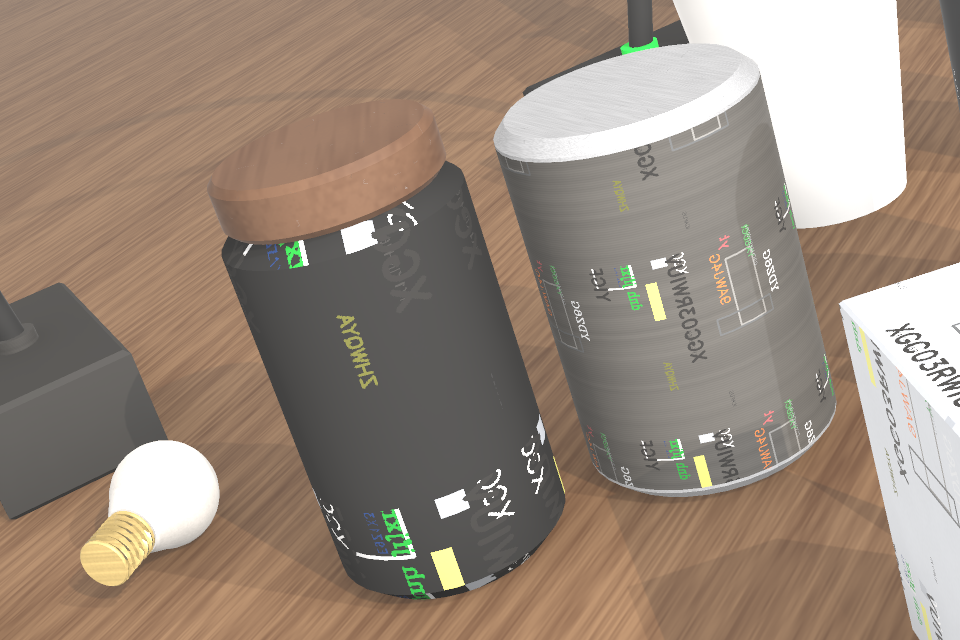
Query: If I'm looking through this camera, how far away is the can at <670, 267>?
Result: 40.8 cm
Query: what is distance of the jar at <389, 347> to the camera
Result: 39.7 cm
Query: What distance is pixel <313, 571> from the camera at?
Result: 46.7 cm
